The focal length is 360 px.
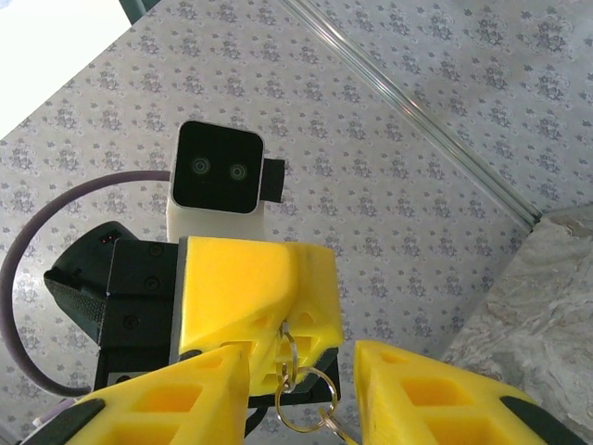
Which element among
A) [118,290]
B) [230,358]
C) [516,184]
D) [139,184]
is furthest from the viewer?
[516,184]

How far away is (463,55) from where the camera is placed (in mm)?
622

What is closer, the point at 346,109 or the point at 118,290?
the point at 118,290

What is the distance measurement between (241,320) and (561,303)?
622 mm

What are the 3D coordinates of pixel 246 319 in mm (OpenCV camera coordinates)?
(-13, 24, 91)

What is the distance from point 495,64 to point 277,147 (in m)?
0.42

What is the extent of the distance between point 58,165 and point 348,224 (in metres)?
0.60

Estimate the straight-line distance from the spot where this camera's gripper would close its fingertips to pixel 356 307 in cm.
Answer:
68.6

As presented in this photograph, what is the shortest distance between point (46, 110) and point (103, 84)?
12.1 cm

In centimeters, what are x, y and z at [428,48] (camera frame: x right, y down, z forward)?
(24.1, -32.1, 66.5)

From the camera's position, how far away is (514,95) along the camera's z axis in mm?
613

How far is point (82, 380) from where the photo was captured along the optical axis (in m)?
0.64

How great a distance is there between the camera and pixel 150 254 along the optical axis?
0.16m

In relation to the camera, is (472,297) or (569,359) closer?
(569,359)

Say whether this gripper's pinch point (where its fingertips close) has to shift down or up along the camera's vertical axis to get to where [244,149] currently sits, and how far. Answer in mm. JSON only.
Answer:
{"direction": "up", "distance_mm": 69}

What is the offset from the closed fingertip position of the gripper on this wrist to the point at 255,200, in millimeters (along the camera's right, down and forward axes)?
(-21, -45, 73)

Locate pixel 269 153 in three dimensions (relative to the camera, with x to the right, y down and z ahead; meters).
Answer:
(-0.062, -0.146, 0.769)

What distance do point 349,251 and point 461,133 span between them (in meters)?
0.35

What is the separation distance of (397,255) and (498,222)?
256 millimetres

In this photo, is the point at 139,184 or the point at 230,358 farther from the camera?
the point at 139,184

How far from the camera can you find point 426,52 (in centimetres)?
67.5

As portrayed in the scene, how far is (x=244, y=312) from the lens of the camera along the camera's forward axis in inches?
3.57

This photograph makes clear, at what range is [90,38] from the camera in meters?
2.27

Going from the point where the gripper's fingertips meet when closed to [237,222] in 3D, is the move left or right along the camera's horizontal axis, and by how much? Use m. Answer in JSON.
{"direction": "left", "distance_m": 0.029}

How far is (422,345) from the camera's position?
0.76 m

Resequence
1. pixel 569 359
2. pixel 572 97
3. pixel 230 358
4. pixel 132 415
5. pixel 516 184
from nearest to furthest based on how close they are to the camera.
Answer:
pixel 132 415, pixel 230 358, pixel 569 359, pixel 572 97, pixel 516 184

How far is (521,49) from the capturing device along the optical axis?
0.54 m
